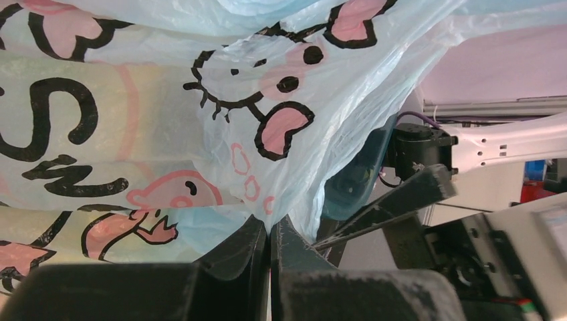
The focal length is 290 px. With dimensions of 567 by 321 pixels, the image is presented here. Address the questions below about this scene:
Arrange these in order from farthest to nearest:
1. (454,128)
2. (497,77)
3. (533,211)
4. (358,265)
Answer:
(497,77), (358,265), (454,128), (533,211)

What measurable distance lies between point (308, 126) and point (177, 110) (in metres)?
0.097

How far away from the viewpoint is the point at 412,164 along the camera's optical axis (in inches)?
16.64

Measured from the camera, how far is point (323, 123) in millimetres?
153

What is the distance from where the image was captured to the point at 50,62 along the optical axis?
179 mm

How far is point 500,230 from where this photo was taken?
16.3 cm

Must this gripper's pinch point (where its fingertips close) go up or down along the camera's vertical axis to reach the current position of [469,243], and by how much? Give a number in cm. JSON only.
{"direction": "down", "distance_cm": 2.7}

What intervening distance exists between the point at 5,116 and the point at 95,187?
6.4cm

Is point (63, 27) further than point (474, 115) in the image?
No

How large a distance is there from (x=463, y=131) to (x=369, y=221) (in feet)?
0.966

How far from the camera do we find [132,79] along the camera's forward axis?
0.629 ft

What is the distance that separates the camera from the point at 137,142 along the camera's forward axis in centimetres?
19.3

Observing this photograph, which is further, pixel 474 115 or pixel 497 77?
pixel 474 115

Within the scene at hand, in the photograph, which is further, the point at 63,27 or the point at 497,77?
the point at 497,77

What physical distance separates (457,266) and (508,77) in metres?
0.609

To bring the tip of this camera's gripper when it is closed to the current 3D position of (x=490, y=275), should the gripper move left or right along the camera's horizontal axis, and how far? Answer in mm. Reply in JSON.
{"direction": "right", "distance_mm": 129}

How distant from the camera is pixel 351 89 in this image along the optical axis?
0.152m

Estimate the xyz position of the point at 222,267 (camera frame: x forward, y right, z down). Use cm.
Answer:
(7.2, -1.7, 2.6)

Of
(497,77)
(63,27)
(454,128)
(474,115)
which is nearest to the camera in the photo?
(63,27)

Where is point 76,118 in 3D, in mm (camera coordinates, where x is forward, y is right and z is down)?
(183, -137, -29)

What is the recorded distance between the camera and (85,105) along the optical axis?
7.27 inches

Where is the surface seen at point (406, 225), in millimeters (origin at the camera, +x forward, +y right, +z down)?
(221, 92, 48)

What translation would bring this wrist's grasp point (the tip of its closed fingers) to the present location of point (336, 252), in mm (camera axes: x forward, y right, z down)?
(341, 91, 128)

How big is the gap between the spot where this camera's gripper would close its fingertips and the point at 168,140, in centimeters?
9.5

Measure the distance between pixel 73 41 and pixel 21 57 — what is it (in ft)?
0.098

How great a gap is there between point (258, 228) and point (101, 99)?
5.95 inches

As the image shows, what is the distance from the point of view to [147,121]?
0.194 metres
